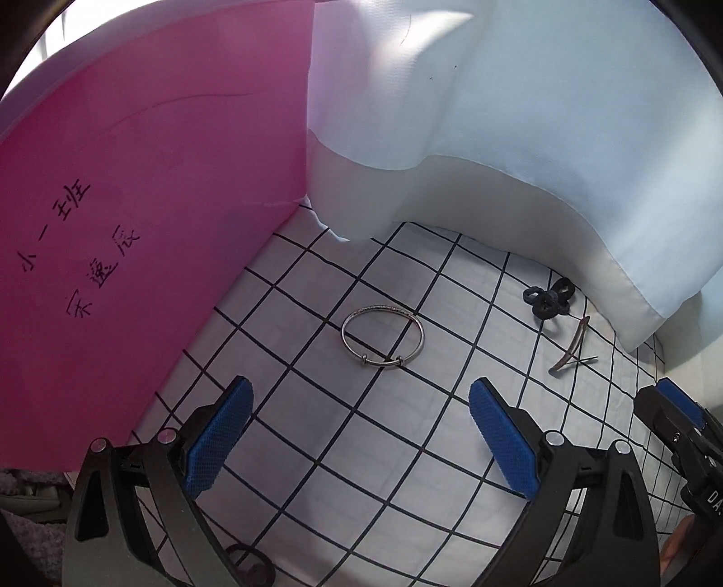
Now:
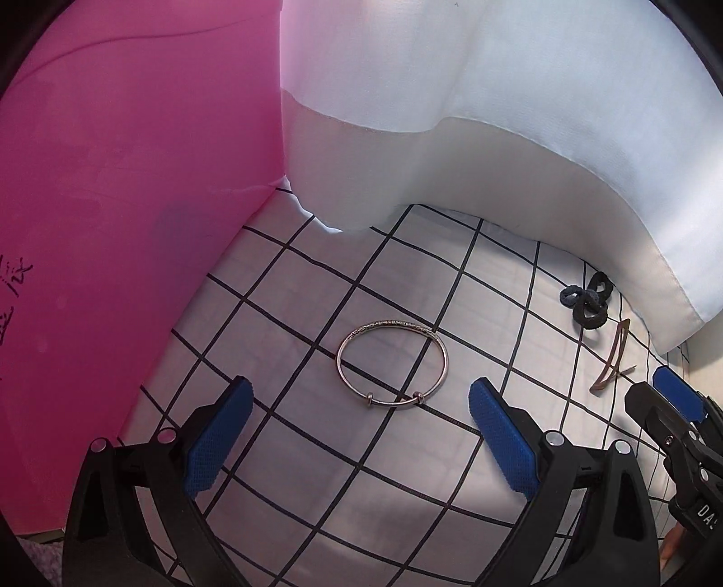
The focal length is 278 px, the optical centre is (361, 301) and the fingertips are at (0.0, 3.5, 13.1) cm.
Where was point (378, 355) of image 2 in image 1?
[372, 329]
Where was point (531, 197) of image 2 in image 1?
[500, 216]
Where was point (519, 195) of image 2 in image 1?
[490, 214]
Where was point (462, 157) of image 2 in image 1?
[444, 185]
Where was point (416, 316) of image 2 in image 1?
[402, 304]
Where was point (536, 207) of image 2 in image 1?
[505, 224]
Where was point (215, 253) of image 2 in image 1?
[252, 251]
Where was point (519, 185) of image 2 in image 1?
[490, 207]
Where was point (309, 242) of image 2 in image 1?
[324, 247]
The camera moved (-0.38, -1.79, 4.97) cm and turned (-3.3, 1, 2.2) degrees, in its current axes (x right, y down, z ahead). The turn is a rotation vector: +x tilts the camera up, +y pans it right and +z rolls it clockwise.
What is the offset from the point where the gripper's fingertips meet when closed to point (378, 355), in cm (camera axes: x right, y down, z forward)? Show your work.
Match in image 1: (372, 329)
Lens distortion: small
Corrected for the turn = (372, 329) rotated by (3.3, -1, -2.2) degrees = (368, 313)
Parallax in y = 313 - 355 = -42 px
Pixels from centre = 313 - 301 = 12 px
Depth = (focal length * move down - pixels from centre * move ahead) / parallax = (278 * (-1.79) - 12 * 4.97) / (-42) = (-497.62 - 59.64) / (-42) = -557.26 / (-42) = 13.3 cm
Right of the camera = (x - centre x) * depth / focal length = (378 - 361) * 13.3 / 278 = 0.8 cm
Down from the camera = (y - centre y) * depth / focal length = (355 - 301) * 13.3 / 278 = 2.6 cm
Offset = (right, down, depth) - fingertips = (0.8, 2.6, 13.3) - (0.0, 3.5, 13.1) = (0.8, -0.9, 0.2) cm
Would the fingertips close on that exact spot? yes
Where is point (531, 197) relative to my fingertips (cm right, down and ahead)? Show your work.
Match in image 1: (500, 216)
Lens distortion: too large to triangulate
Depth by eye ≈ 14.9 cm
Right of the camera ≈ 11.2 cm
Down from the camera ≈ -6.8 cm
Offset = (right, down, depth) - fingertips = (11.2, -6.8, 14.9) - (0.0, 3.5, 13.1) = (11.2, -10.3, 1.8) cm
Would the fingertips close on that exact spot? no
